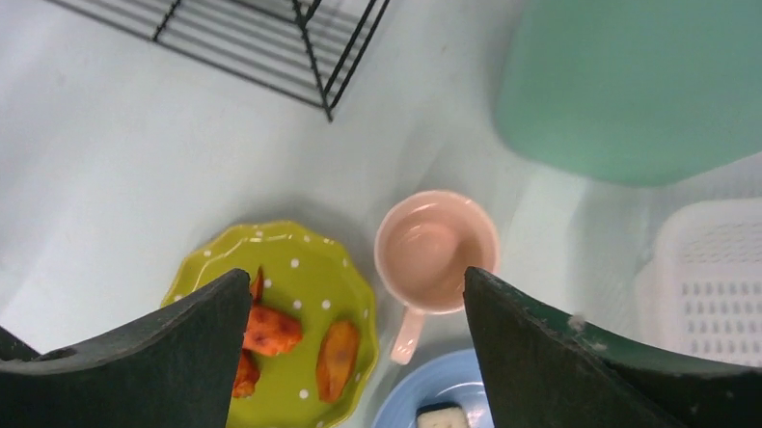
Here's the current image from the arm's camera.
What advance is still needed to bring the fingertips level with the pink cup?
15.0 cm
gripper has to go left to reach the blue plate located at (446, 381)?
No
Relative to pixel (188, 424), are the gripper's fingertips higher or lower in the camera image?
Higher
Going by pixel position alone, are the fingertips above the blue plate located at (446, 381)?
Yes
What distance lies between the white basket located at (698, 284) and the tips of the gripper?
35.3 cm
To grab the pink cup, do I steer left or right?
Right
